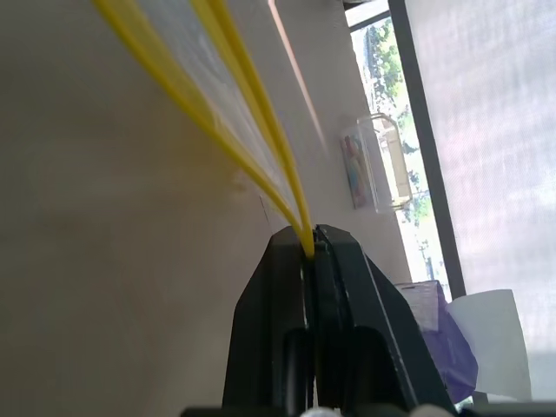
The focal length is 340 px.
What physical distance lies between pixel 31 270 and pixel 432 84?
0.765 meters

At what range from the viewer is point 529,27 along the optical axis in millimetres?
599

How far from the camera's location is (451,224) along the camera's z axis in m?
0.722

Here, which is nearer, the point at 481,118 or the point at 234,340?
the point at 234,340

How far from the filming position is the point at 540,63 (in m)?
0.604

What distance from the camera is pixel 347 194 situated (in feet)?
1.187

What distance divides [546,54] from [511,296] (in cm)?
51.6

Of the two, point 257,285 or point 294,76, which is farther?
point 294,76

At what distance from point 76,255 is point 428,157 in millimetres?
737

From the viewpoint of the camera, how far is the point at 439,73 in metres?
0.677

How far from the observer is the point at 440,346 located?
326 millimetres

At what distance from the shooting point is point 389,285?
0.069m

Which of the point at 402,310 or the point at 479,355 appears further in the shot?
the point at 479,355

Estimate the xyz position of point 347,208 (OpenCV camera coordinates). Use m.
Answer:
(0.075, -0.001, 0.351)

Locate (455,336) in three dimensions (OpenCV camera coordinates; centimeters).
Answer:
(18.5, 13.0, 34.4)

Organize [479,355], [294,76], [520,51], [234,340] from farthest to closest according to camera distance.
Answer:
1. [520,51]
2. [479,355]
3. [294,76]
4. [234,340]

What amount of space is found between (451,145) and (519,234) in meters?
0.225

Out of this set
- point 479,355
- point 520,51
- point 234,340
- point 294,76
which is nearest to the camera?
point 234,340

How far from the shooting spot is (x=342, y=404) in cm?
6.6

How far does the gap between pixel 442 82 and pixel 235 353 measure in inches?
29.99

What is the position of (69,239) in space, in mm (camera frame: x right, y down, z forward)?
(-57, 8, 93)

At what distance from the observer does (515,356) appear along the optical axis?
0.340 metres
